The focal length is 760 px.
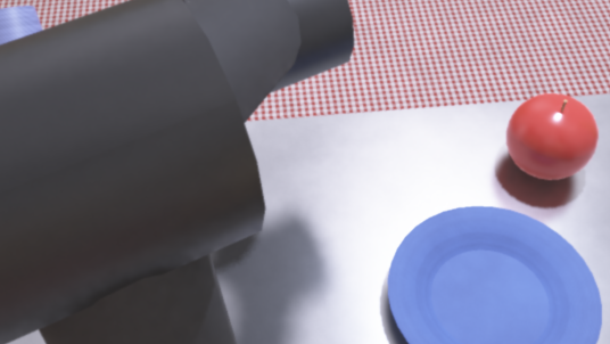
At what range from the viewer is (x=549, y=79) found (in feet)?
5.167

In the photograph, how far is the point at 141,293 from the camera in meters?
0.255

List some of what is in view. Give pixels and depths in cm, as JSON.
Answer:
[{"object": "plate", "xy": [494, 300], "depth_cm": 58.7}]

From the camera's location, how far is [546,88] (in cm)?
156.0

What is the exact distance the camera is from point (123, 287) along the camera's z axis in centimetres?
25.0

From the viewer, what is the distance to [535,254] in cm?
60.5

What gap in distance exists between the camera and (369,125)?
69.5 centimetres

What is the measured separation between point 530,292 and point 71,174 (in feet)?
1.487

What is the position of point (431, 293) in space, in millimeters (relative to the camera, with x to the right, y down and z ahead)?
(96, 92, 589)

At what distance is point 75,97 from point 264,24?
21.0 cm

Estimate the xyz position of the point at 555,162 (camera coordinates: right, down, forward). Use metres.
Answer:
(0.198, -0.008, 0.618)

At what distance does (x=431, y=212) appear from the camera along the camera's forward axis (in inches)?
25.16

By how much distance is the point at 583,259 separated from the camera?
23.40 inches
